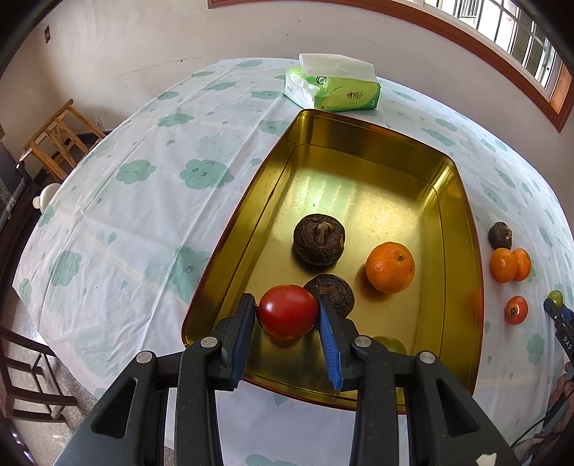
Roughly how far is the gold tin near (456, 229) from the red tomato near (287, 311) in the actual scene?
17.2 centimetres
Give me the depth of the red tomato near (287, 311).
10.9 centimetres
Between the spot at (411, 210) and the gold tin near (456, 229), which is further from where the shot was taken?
The spot at (411, 210)
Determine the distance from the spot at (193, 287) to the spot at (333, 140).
20.4 centimetres
